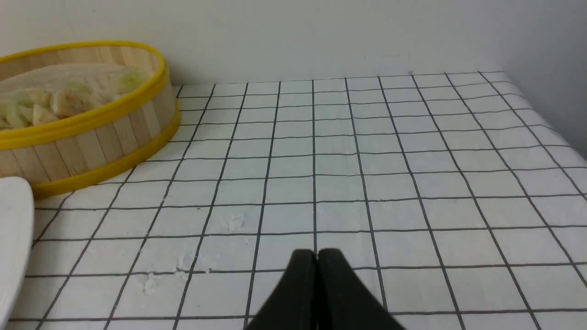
The camera depth at pixel [386, 221] is thirty-five centimetres.
Between pixel [168, 205] and pixel [247, 72], the one that comes first in depth is pixel [168, 205].
From the viewpoint of this photo, pixel [414, 61] is fifty-nine centimetres away.
